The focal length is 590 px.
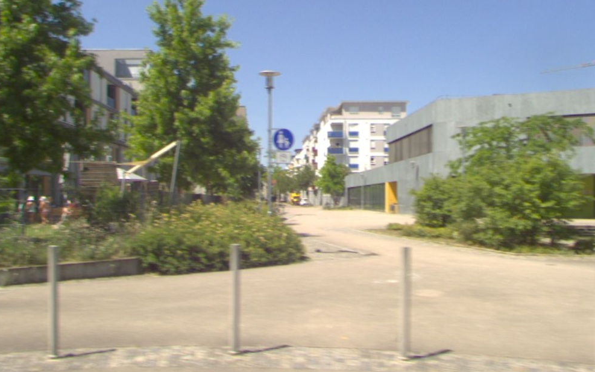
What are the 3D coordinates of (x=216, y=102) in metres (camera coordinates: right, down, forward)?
(-2.87, -2.86, 21.14)

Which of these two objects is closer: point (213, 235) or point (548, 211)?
point (213, 235)

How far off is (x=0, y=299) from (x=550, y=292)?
756 cm

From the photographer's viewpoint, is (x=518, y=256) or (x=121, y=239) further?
(x=518, y=256)

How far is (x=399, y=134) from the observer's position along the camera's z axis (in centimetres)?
5451

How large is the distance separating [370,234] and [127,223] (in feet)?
39.7

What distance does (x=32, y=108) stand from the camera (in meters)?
12.4

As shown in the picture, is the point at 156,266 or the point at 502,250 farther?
the point at 502,250

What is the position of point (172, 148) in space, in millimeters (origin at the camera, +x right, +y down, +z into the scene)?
(-4630, -1358, 22001)

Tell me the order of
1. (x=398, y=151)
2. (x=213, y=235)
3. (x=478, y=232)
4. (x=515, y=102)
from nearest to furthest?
(x=213, y=235), (x=478, y=232), (x=515, y=102), (x=398, y=151)

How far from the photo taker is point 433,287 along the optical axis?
29.3 ft

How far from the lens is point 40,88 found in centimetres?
1214

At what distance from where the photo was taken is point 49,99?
504 inches

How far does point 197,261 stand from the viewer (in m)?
11.6

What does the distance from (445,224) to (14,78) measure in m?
16.7

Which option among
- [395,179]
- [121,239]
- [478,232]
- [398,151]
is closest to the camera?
[121,239]

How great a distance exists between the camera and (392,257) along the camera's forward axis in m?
14.2

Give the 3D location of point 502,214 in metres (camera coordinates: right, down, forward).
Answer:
(5.67, 0.76, 16.38)

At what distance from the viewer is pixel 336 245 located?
18072mm

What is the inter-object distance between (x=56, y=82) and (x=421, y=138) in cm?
3875

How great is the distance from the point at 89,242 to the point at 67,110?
5.34 meters

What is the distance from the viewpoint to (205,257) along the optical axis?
1162 cm

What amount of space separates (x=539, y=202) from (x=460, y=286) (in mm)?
8013
